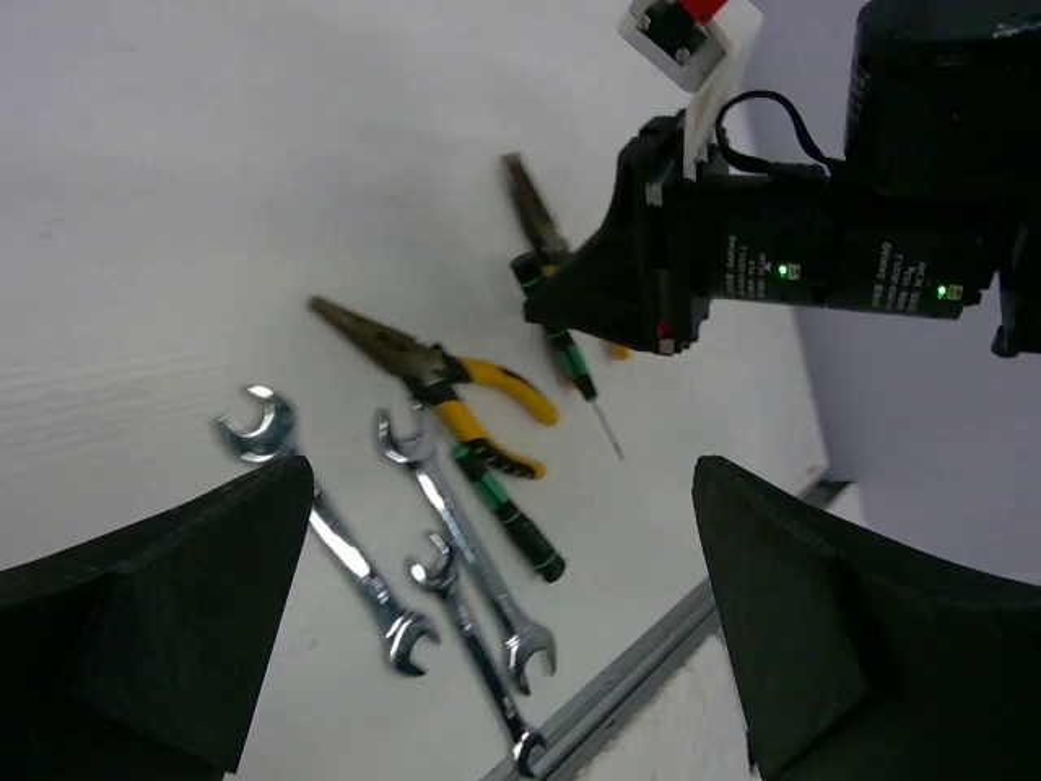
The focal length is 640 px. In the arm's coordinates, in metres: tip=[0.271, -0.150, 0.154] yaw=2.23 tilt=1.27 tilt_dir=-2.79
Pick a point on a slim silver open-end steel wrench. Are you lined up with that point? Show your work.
Slim silver open-end steel wrench: pixel (439, 578)
Spot straight below the gripper: (247, 511)
Gap right in the image ≈ 0.101 m
Gap up in the image ≈ -0.028 m
Image right, in the arm's axes = (cos(yaw), sin(yaw)) = (cos(2.23), sin(2.23)) = (-0.612, 0.790)
Image up, in the arm's axes = (-sin(yaw), cos(yaw)) = (-0.790, -0.612)
Move = gap right * image right + gap up * image up = 0.101 * (-0.612, 0.790) + (-0.028) * (-0.790, -0.612) = (-0.040, 0.097) m
Goal = tip + move = (0.271, -0.150) + (-0.040, 0.097) = (0.231, -0.053) m
Length of the move = sqrt((-0.040)^2 + 0.097^2) = 0.105 m
Lined up (within 0.02 m)? 0.105 >= 0.02, so no
